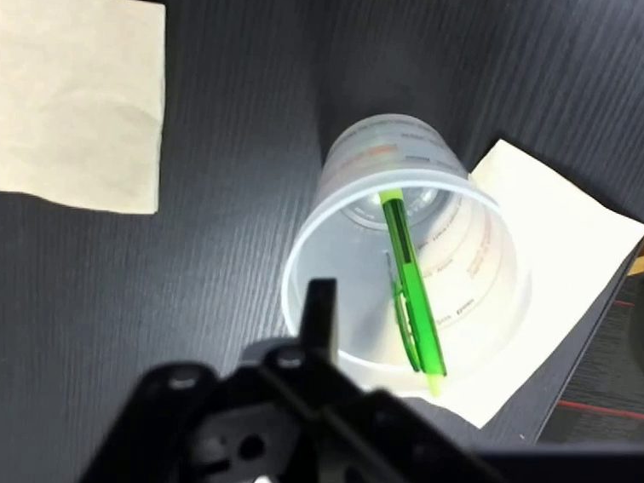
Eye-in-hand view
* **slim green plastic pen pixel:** (418,303)
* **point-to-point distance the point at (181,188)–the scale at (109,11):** not in the image
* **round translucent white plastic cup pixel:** (473,269)
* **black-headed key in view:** no
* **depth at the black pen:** no black pen in this image
